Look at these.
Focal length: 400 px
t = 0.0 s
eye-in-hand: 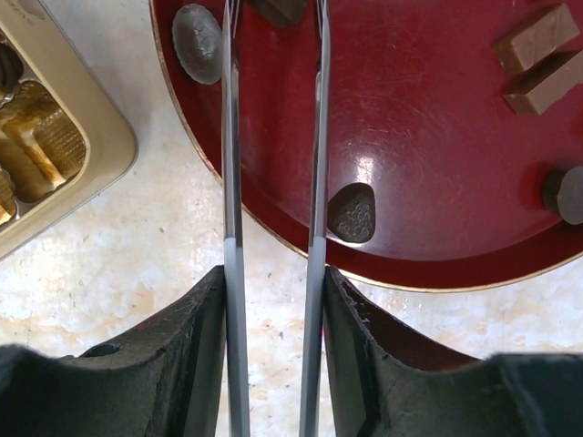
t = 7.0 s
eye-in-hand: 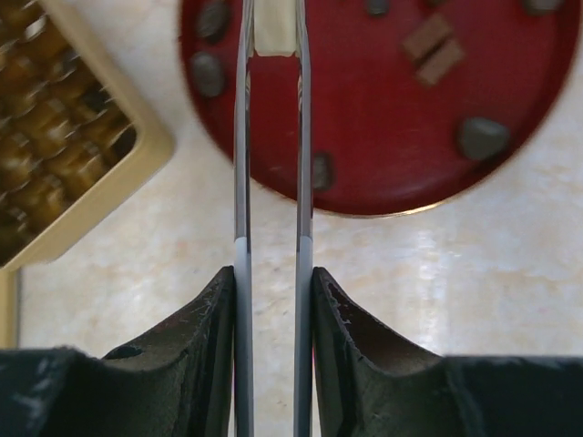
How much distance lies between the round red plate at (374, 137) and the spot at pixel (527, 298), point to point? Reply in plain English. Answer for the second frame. Somewhere around 177mm.
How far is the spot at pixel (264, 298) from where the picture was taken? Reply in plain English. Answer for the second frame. 342mm or so.
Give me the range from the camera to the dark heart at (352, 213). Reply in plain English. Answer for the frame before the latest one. Approximately 214mm.
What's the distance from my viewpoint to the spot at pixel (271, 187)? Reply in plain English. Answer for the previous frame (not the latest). Maybe 224mm.
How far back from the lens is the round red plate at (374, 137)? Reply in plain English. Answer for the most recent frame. 320mm from the camera.
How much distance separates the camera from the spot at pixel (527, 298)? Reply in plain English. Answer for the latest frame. Looks like 312mm.
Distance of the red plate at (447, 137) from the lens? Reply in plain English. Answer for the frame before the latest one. The depth is 224mm.
